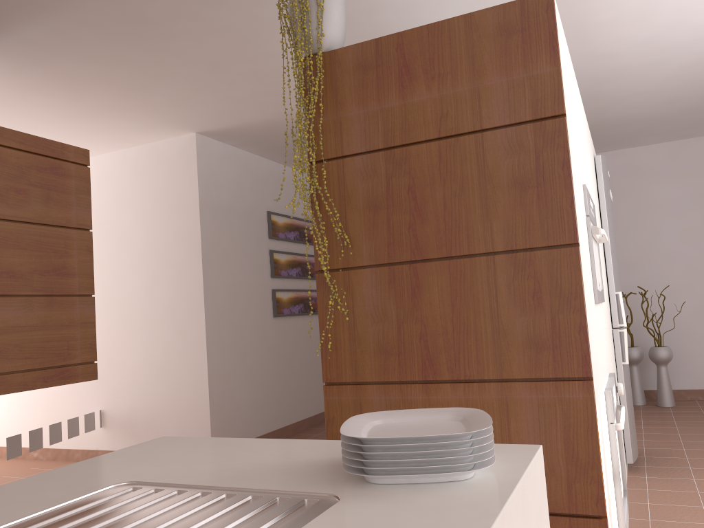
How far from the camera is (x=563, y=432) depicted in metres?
1.83

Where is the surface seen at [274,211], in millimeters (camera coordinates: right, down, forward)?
(-707, -481, 5572)

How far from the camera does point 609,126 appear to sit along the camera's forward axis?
17.4 feet

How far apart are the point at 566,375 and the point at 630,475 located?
7.01 ft

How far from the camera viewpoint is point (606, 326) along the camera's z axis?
3.01m

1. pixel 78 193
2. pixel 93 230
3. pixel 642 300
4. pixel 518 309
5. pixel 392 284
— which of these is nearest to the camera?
pixel 518 309

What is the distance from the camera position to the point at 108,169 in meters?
4.99

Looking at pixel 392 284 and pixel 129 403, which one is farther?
pixel 129 403

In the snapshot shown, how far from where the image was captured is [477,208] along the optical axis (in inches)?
77.4

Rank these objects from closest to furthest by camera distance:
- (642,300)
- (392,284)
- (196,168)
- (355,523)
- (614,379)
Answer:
(355,523) → (392,284) → (614,379) → (196,168) → (642,300)

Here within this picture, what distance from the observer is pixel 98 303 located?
4973 mm

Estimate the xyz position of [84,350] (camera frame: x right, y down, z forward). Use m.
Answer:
(-1.34, 0.44, 3.05)

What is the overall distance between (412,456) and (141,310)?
14.1 feet

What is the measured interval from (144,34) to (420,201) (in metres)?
1.85

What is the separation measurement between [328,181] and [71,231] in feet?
5.19

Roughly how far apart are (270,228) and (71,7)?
2.89 metres

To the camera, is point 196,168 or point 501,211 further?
point 196,168

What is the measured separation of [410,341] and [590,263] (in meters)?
0.80

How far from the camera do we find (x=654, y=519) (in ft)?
9.23

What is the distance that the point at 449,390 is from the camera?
198cm

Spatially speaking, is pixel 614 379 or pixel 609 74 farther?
pixel 609 74

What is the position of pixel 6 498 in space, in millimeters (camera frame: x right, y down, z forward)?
(-525, 357, 926)

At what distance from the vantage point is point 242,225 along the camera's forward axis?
5.08 m
